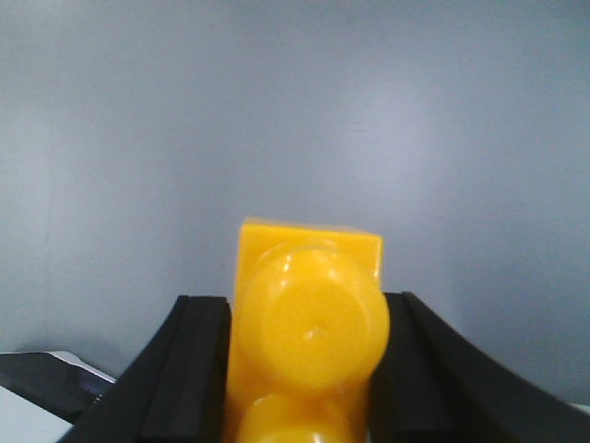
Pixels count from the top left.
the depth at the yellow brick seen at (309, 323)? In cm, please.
9.5cm

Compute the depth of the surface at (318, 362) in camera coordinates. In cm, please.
9.5cm

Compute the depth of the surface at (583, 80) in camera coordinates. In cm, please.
130.1cm

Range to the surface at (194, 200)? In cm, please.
108.5cm

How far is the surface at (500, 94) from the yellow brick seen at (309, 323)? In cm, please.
133.4cm

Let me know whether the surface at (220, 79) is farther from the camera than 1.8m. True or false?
false

